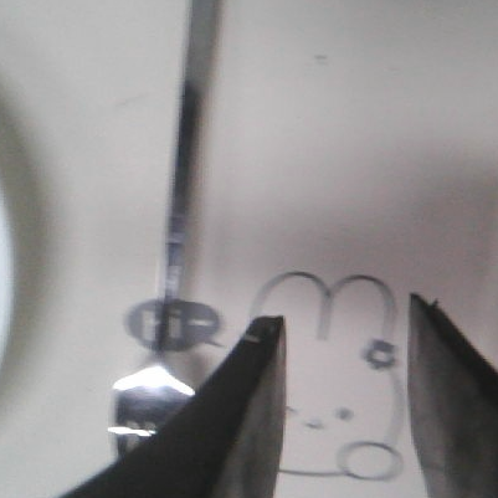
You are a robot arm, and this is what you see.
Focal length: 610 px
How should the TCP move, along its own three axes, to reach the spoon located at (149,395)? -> Left: 6.7 centimetres / down: 6.5 centimetres / forward: 7.0 centimetres
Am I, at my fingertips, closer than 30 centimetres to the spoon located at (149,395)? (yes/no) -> Yes
